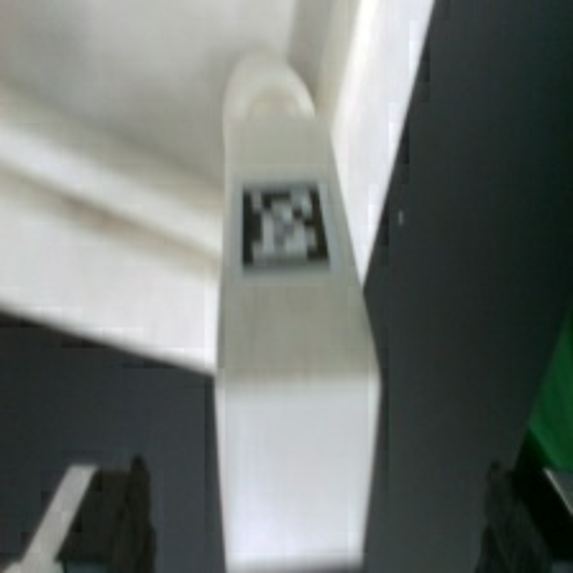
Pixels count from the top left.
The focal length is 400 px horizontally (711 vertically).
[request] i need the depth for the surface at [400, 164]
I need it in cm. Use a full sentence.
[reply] The camera is separated from the surface at [400, 164] by 18.7 centimeters.
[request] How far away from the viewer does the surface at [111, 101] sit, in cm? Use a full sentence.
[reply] The range from the camera to the surface at [111, 101] is 14.5 centimeters.
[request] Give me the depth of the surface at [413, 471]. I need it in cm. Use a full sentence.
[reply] Seen from the camera, the surface at [413, 471] lies at a depth of 23.5 centimeters.
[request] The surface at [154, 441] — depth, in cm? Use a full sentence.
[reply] The distance between the lens and the surface at [154, 441] is 18.9 centimeters.
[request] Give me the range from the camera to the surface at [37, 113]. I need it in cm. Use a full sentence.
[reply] The z-distance from the camera to the surface at [37, 113] is 13.4 centimeters.
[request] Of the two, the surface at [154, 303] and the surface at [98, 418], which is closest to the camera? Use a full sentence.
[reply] For the surface at [154, 303] versus the surface at [98, 418], closer to the camera is the surface at [154, 303].
